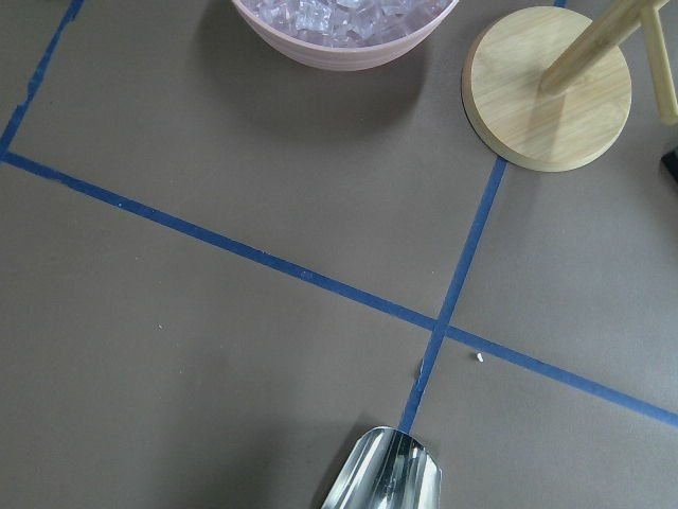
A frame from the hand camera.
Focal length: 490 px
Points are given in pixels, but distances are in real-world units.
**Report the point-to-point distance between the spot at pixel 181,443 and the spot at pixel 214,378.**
5.6 centimeters.

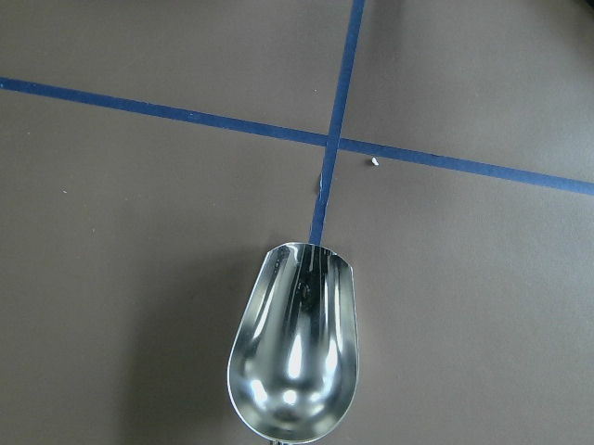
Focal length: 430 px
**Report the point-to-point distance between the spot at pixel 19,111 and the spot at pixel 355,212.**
29.9 centimeters.

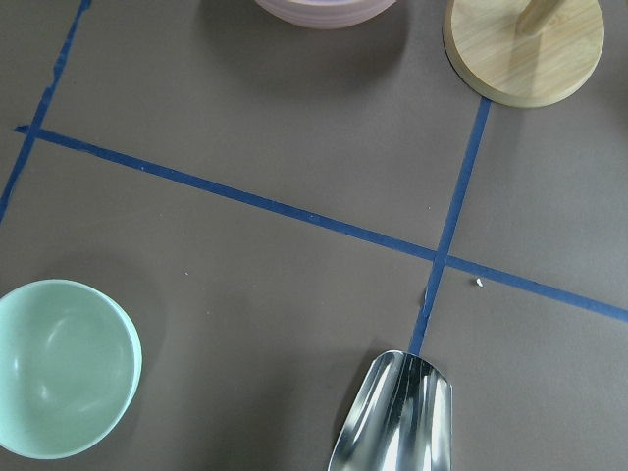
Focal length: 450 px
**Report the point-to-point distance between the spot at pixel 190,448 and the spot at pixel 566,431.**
32.6 centimeters.

